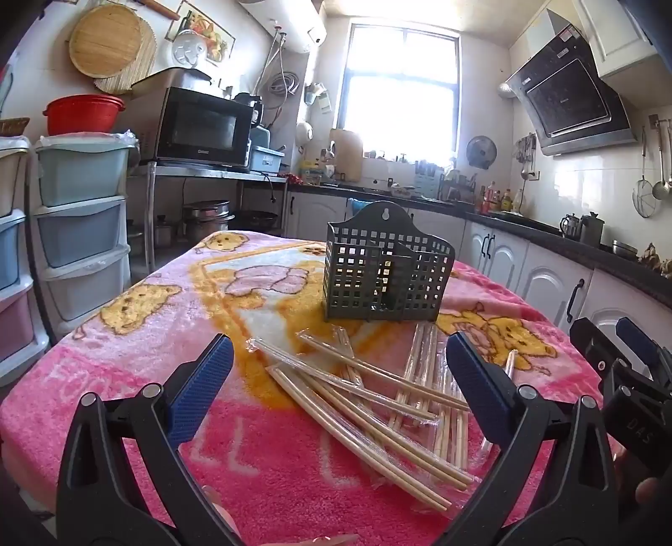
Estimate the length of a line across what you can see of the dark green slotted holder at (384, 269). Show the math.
Actual size: about 17.8 cm
Edges: (387, 321), (390, 202)
Apparent size = sqrt((390 - 387)^2 + (321 - 202)^2) = 119 px
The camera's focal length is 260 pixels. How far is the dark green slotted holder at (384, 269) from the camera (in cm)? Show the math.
Distance from the camera = focal length * actual size / apparent size = 260 * 17.8 / 119 = 38.9 cm
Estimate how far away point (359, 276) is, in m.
0.334
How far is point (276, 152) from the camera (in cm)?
154.0
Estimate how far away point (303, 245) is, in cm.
74.6
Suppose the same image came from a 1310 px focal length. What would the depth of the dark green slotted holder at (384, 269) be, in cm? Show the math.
Distance from the camera = focal length * actual size / apparent size = 1310 * 17.8 / 119 = 195.9 cm
